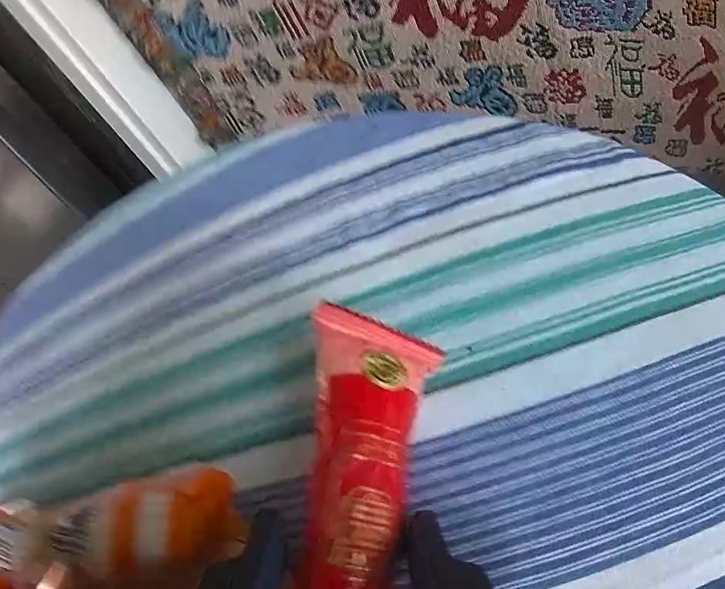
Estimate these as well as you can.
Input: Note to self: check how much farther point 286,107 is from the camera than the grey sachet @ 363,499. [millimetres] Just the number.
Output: Not in the image
